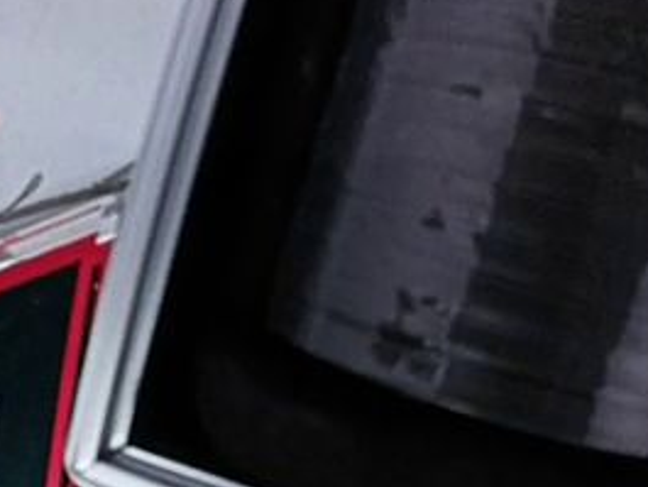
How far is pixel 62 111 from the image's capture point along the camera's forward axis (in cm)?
9.5

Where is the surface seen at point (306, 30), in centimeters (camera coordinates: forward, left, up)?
(6.1, 0.1, 1.6)

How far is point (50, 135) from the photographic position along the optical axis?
9.5 centimetres

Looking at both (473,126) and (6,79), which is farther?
(6,79)

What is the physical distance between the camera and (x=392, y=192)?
53 millimetres

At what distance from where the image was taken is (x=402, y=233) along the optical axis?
52mm

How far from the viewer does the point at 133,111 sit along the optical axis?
3.71 inches

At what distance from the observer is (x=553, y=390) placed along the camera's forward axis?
4.9 cm

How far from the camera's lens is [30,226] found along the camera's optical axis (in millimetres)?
95

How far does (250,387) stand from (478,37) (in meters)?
0.03

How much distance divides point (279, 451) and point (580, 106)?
3.1 centimetres

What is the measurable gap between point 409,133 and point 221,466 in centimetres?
2.8

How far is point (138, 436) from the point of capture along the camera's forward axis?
6.0cm

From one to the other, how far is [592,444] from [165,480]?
31 mm

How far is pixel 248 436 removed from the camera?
5.8cm

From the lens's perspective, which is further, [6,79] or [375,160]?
[6,79]

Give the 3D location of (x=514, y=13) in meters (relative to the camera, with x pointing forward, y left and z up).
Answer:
(0.049, -0.012, 0.014)

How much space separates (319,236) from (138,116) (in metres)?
0.05

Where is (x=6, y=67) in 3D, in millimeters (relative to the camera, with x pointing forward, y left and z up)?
(96, 39, 22)

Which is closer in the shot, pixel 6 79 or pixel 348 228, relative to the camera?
pixel 348 228
